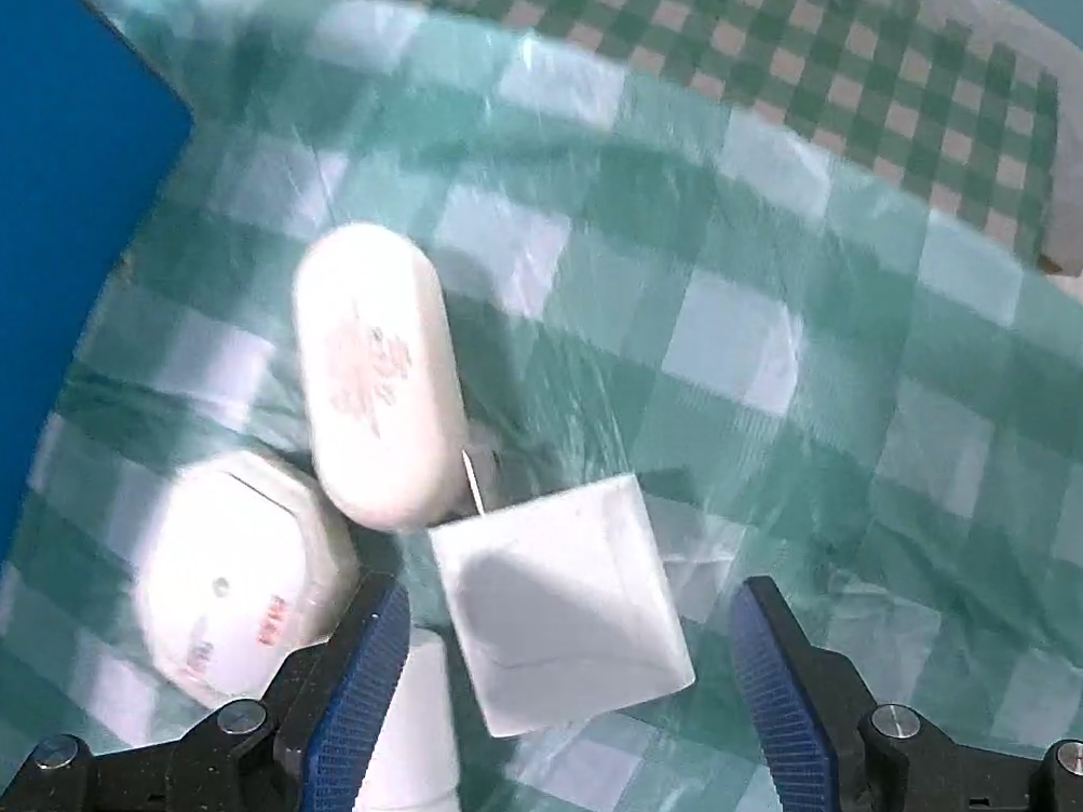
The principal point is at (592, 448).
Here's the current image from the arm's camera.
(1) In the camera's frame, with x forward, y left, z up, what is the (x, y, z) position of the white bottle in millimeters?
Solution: [135, 35, -75]
